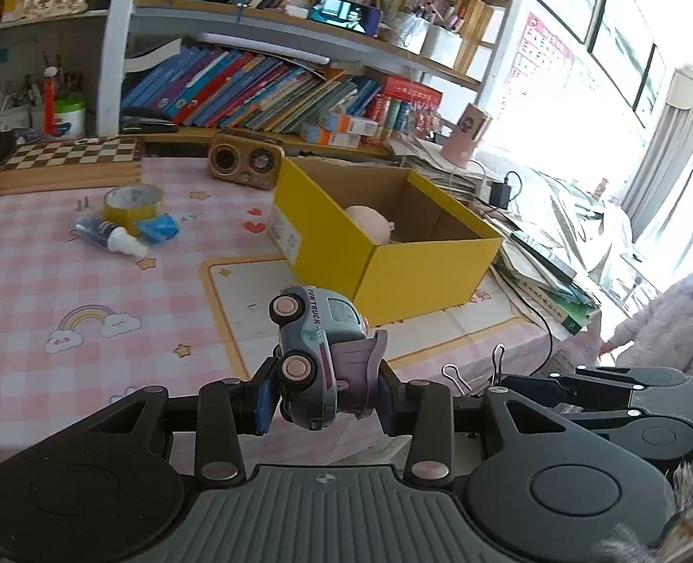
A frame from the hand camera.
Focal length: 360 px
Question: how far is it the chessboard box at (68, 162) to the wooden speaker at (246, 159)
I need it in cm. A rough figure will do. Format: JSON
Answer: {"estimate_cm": 31}

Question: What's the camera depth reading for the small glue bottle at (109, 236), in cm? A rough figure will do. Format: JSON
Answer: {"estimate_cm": 35}

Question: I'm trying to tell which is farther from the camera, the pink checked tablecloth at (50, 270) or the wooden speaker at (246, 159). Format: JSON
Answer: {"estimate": "wooden speaker"}

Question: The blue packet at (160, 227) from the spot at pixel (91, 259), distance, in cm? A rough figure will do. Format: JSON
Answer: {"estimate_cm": 10}

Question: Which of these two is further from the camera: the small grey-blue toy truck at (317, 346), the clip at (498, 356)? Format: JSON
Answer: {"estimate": "clip"}

